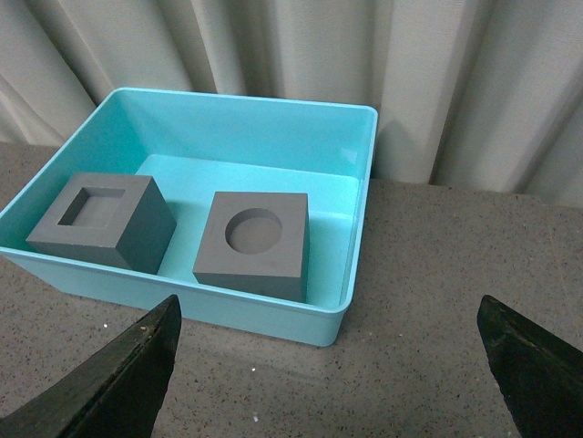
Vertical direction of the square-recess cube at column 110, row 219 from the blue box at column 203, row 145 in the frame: down
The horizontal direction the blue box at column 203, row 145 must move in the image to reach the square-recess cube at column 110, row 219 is left.
